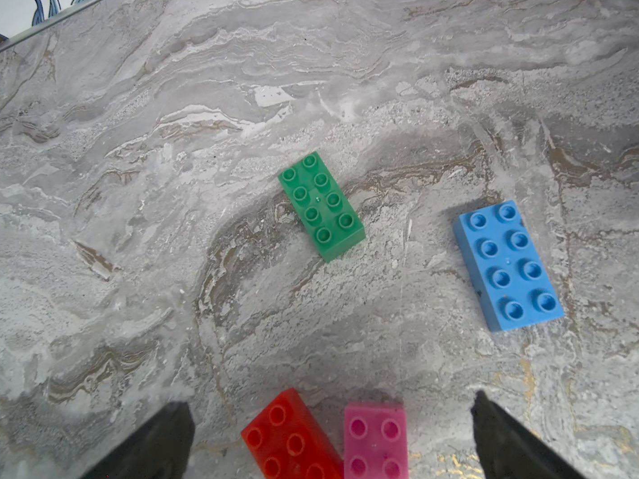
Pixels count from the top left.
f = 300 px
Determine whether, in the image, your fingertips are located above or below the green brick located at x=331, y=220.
In the image, the fingertips are below the green brick located at x=331, y=220.

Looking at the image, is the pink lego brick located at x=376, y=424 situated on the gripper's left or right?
Going by the photo, right.

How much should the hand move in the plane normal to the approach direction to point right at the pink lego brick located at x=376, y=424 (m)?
The gripper should go 0.022 metres to the right and 0.056 metres down.

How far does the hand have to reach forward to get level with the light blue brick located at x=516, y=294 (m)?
Roughly 0.070 metres.

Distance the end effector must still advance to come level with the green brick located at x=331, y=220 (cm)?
I'd say 11.7 centimetres.

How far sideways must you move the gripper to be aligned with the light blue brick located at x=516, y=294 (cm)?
9.8 centimetres to the right, roughly.

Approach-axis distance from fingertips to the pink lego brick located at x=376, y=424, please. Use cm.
Estimated 3.7 centimetres.

